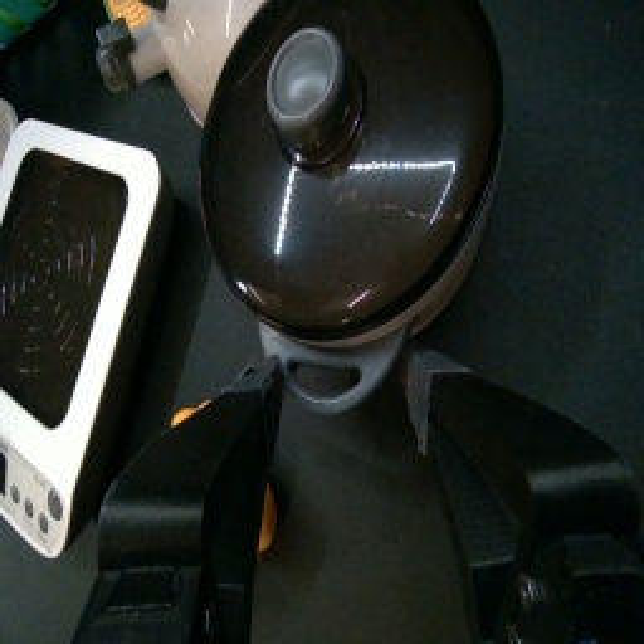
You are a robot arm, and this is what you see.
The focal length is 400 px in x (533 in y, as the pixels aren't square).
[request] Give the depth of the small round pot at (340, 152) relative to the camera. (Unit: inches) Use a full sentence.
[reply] The estimated depth of the small round pot at (340, 152) from the camera is 4.2 in.
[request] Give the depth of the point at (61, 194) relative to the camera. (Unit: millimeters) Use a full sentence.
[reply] Relative to the camera, the point at (61, 194) sits at a depth of 242 mm.
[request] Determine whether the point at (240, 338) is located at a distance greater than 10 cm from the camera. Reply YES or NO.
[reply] YES
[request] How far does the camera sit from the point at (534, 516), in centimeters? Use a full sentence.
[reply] The distance between the lens and the point at (534, 516) is 7.1 cm.
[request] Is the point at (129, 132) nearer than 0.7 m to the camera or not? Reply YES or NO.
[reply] YES
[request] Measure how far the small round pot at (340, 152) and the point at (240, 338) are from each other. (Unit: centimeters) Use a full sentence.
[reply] The real-world distance between the small round pot at (340, 152) and the point at (240, 338) is approximately 12.7 cm.
